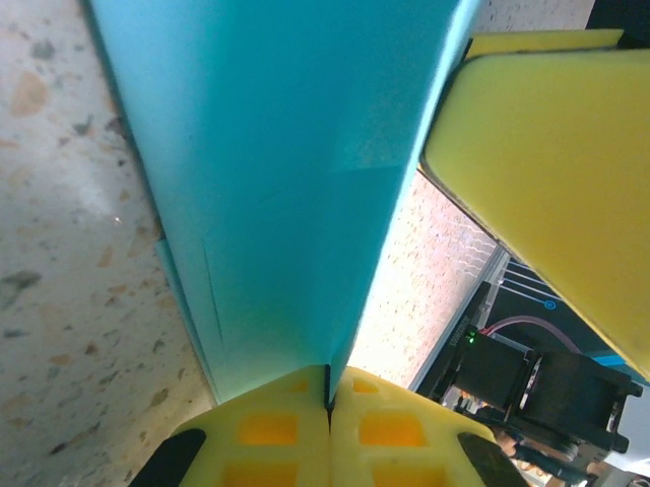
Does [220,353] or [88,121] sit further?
[220,353]

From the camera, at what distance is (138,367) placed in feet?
0.216

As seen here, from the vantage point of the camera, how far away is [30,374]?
0.167ft

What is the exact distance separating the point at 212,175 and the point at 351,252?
3.4cm

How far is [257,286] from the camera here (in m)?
0.080

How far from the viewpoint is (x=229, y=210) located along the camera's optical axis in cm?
6.8

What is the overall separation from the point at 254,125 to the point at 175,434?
51 mm

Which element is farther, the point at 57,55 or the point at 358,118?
the point at 358,118

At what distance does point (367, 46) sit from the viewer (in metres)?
0.065

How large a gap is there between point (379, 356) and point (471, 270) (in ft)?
0.634

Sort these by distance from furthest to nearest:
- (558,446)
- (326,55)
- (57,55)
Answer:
(558,446)
(326,55)
(57,55)

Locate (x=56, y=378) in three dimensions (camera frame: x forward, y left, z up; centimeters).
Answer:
(5.4, 3.7, -1.9)

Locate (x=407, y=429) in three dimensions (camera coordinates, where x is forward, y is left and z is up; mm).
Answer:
(70, -15, -33)

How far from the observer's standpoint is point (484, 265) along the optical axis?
0.420 metres

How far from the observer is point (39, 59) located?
0.130 ft

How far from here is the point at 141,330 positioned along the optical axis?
63 mm

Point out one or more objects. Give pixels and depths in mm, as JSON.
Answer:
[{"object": "blue paper", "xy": [285, 153], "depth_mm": 70}]

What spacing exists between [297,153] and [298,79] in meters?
0.013
